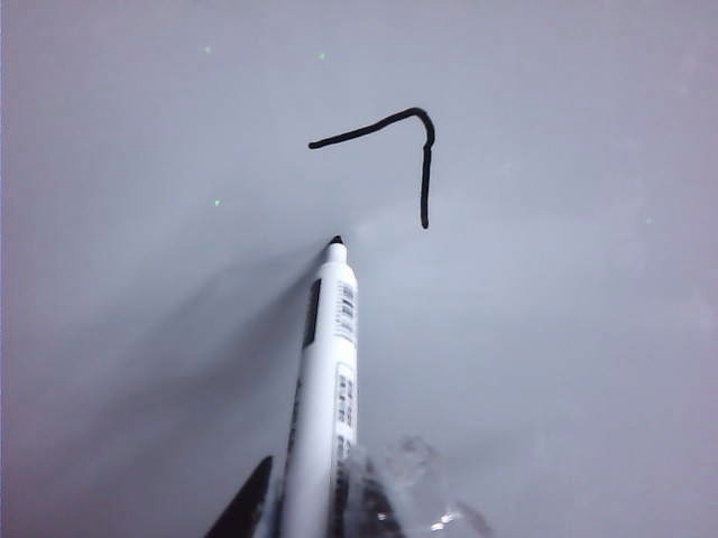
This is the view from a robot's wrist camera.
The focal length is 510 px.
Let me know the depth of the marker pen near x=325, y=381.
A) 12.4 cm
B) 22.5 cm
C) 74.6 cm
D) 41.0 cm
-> A)
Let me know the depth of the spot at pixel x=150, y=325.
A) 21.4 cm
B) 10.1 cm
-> A)
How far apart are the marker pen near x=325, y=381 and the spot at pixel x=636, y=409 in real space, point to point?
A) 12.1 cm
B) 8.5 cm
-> A)
